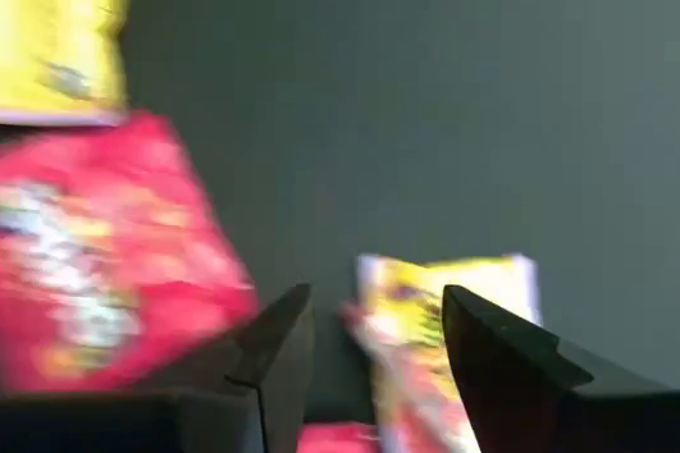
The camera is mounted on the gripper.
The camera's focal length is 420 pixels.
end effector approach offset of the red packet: 0.025 m
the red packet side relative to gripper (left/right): left
